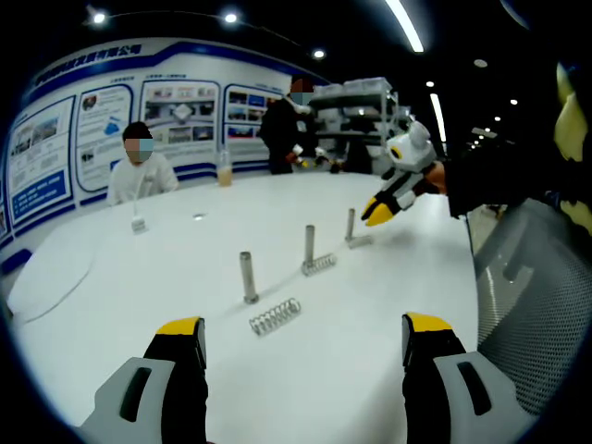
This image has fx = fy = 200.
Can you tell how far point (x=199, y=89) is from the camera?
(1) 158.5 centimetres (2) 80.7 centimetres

(1) 158.5 centimetres

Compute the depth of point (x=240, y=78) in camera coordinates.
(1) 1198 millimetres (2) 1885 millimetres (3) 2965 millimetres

(2) 1885 millimetres

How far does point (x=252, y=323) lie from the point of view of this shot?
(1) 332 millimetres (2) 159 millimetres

(2) 159 millimetres

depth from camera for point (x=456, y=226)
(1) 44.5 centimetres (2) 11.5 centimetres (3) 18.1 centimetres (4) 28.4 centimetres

(1) 44.5 centimetres

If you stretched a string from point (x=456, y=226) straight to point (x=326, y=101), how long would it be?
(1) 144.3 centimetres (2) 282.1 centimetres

(2) 282.1 centimetres

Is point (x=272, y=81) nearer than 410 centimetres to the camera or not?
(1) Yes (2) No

(1) Yes

